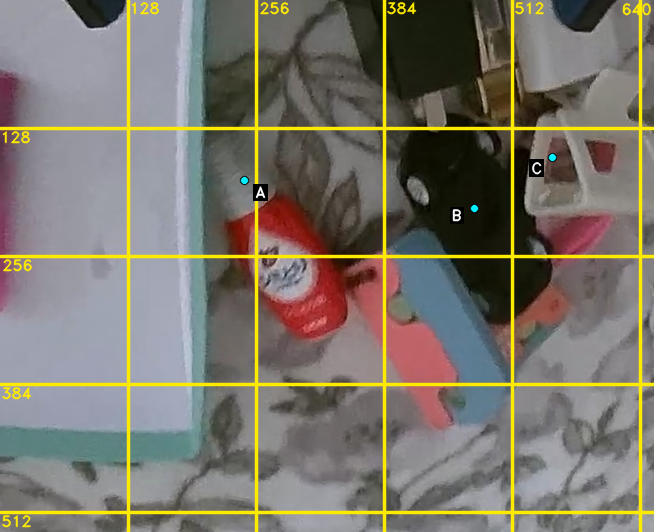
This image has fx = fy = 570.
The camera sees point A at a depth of 16.5 centimetres.
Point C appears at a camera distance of 18.4 centimetres.
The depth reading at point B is 17.8 centimetres.
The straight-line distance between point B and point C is 3.7 centimetres.
